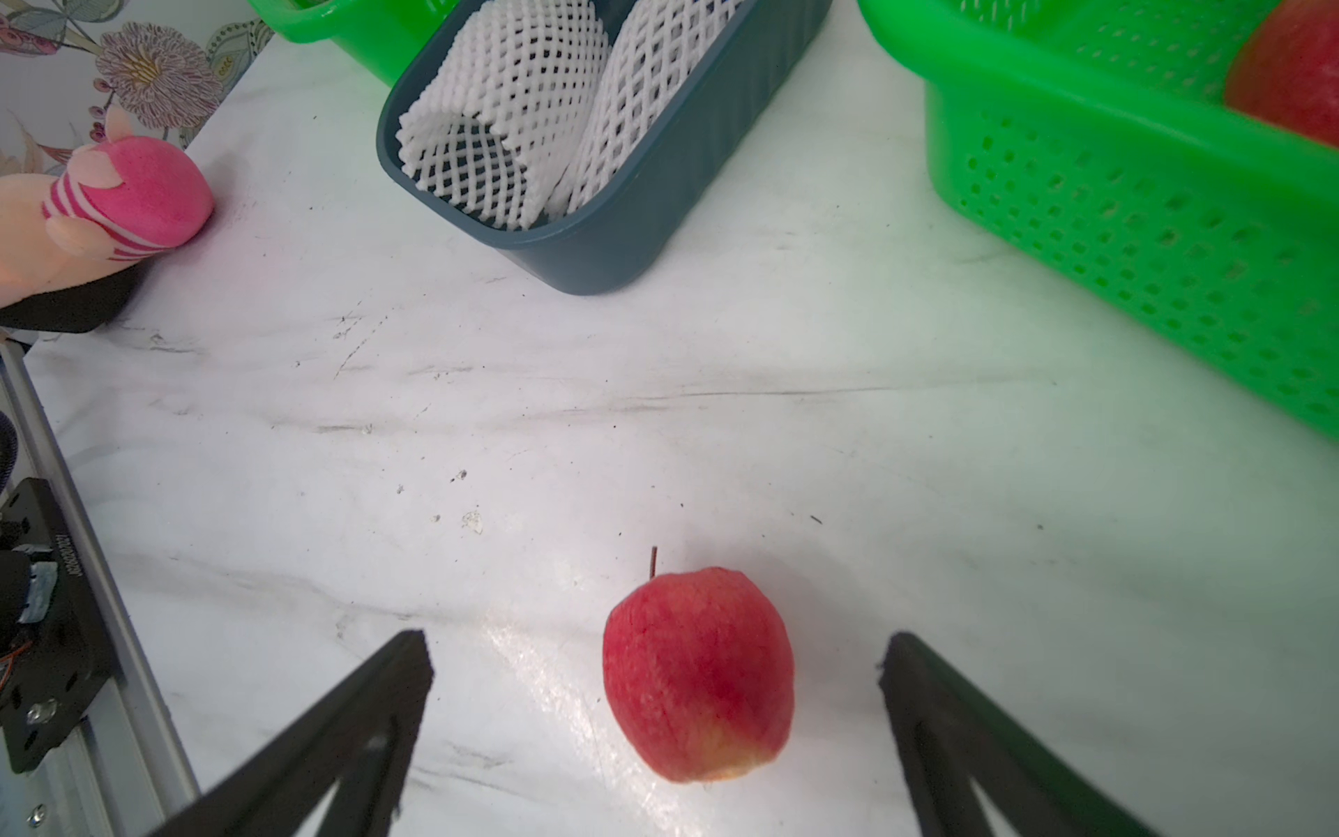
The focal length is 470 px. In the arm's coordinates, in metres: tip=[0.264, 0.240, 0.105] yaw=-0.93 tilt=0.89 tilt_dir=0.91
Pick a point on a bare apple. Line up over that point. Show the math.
Bare apple: at (699, 696)
Spot straight below the gripper: (700, 652)
Gap right in the image ~ 0.000 m
Gap up in the image ~ -0.010 m
Image right, in the arm's axes = (cos(yaw), sin(yaw)) = (cos(-0.93), sin(-0.93)) = (0.598, -0.802)
Image up, in the arm's axes = (-sin(yaw), cos(yaw)) = (0.802, 0.598)
Move = gap right * image right + gap up * image up = 0.000 * (0.598, -0.802) + (-0.010) * (0.802, 0.598) = (-0.008, -0.006) m
Target = tip + move = (0.264, 0.240) + (-0.008, -0.006) = (0.256, 0.234) m
Length of the move = sqrt((-0.008)**2 + (-0.006)**2) = 0.010 m
Lined up to begin with (within 0.02 m)? 0.010 < 0.02, so yes
